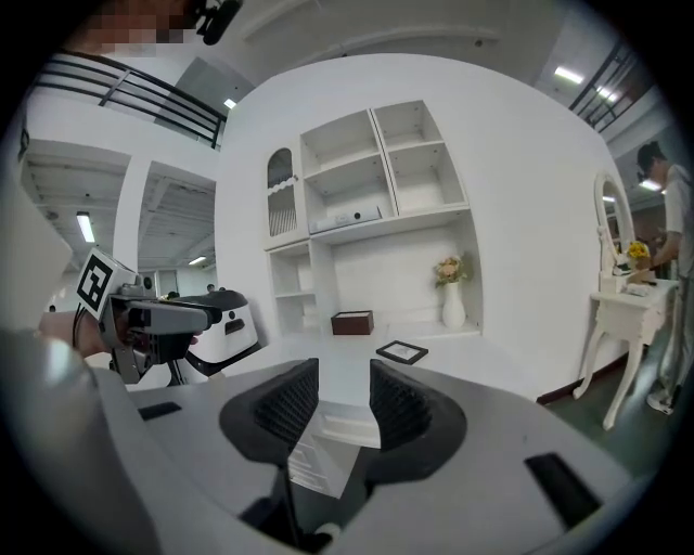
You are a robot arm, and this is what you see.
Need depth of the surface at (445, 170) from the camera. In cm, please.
about 61.4 centimetres
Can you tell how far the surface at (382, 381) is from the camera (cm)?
about 9.1 centimetres
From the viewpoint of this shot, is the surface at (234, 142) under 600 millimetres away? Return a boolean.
false
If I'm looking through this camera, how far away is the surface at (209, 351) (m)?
about 0.720 metres
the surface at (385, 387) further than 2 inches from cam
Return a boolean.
true
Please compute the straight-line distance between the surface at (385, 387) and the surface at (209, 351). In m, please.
about 1.057 metres
